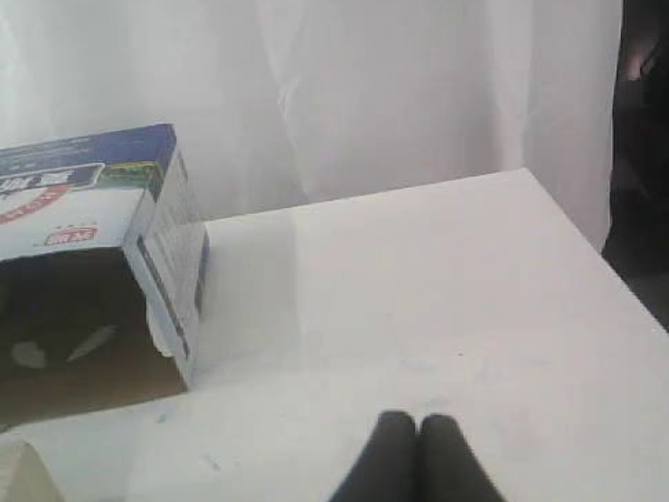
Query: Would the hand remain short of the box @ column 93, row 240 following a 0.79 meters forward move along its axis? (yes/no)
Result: no
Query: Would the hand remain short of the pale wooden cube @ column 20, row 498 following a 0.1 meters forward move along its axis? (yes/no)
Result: yes
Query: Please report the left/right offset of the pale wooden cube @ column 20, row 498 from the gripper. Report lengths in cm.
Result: Around 21.8 centimeters to the left.
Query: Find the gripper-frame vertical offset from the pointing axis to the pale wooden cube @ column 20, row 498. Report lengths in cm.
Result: Move the gripper 17.3 centimeters down.
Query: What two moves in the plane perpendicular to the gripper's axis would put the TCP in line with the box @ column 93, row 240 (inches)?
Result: You'd move 8.2 inches to the left and 2.3 inches down.
